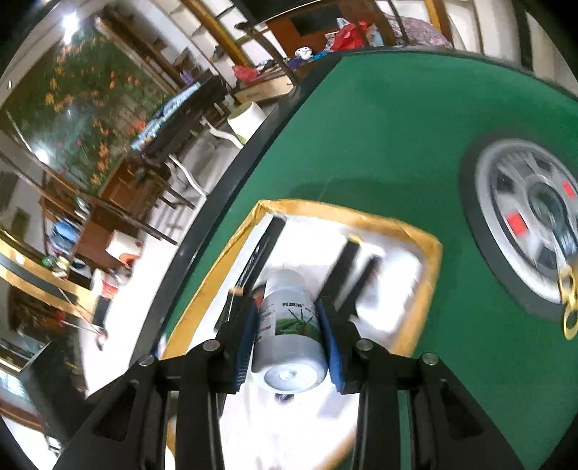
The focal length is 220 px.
Q: If you measured from the camera, would the point at column 238, row 226 or the point at column 154, row 98 be closer?
a. the point at column 154, row 98 b. the point at column 238, row 226
A: b.
Q: what depth is the point at column 310, row 362 at
a. 0.07 meters b. 0.16 meters c. 0.03 meters d. 0.34 meters
A: a.
Q: Depth reading at the point at column 204, row 247?
a. 0.15 meters b. 0.21 meters c. 0.30 meters
A: c.
Q: What's farther from the viewpoint: the point at column 306, row 387 or the point at column 108, row 255?
a. the point at column 306, row 387 b. the point at column 108, row 255
A: b.
